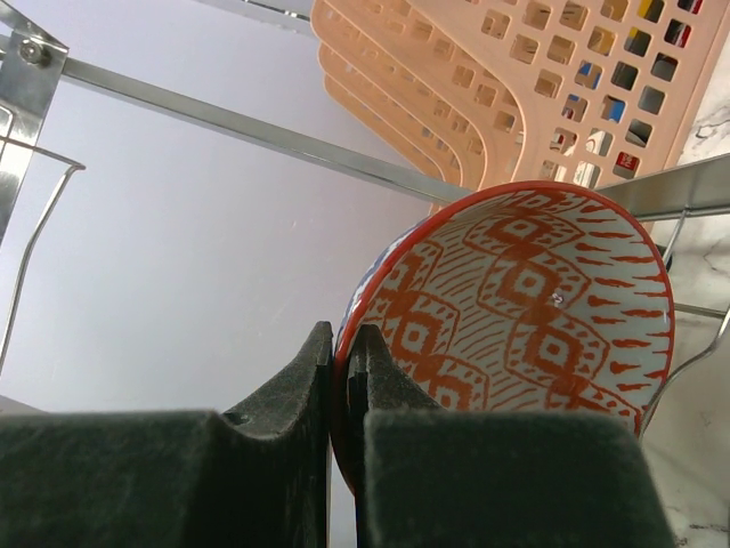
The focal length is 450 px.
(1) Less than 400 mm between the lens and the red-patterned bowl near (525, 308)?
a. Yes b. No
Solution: a
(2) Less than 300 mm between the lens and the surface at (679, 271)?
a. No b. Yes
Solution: b
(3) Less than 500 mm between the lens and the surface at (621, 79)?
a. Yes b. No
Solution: a
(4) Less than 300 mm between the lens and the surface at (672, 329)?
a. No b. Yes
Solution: b
